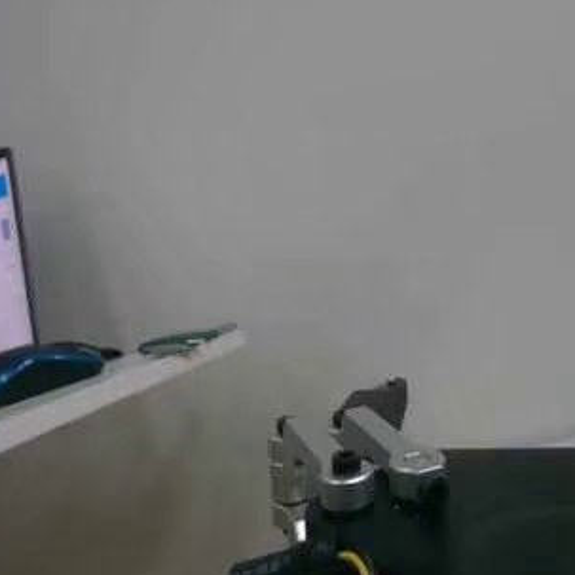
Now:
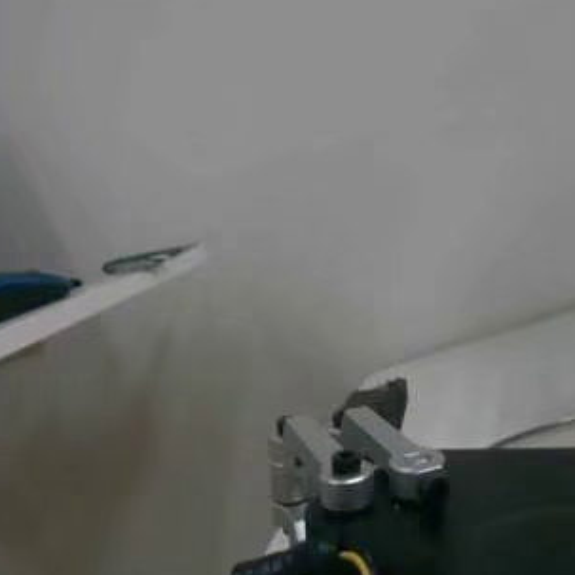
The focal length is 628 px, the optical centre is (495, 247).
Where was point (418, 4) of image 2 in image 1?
[479, 105]
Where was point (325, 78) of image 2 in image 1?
[382, 170]
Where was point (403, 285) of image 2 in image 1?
[440, 384]
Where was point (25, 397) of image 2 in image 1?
[54, 461]
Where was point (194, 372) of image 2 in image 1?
[220, 454]
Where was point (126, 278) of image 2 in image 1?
[158, 361]
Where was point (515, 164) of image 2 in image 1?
[565, 269]
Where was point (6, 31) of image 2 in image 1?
[93, 107]
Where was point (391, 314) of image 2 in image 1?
[425, 413]
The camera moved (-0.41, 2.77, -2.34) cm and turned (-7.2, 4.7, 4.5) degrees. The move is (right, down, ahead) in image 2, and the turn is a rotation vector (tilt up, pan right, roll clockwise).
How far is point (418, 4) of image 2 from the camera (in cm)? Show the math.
Match in image 1: (479, 105)
Lens distortion: small
Without the rotation = (479, 105) rotated by (7.2, -4.7, -4.5) degrees = (411, 22)
Parallax in y = 22 - 4 = 18 px
Pixels from centre = 22 - 247 = -225 px
Depth = (focal length × move down - pixels from centre × move ahead) / parallax = (628 × 2.77 - (-225) × (-2.34)) / 18 = (1739.56 - 526.5) / 18 = 1213.06 / 18 = 67.4 cm
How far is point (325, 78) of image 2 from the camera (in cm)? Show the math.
Match in image 1: (382, 170)
Lens distortion: small
Without the rotation = (382, 170) rotated by (7.2, -4.7, -4.5) degrees = (315, 98)
Parallax in y = 98 - 78 = 20 px
Pixels from centre = 98 - 247 = -149 px
Depth = (focal length × move down - pixels from centre × move ahead) / parallax = (628 × 2.77 - (-149) × (-2.34)) / 20 = (1739.56 - 348.66) / 20 = 1390.9 / 20 = 69.5 cm
